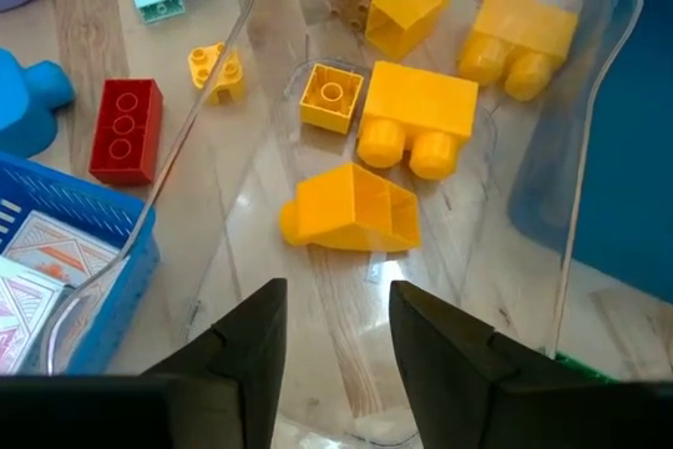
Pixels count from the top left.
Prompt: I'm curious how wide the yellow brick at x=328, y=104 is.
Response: 3.2 centimetres

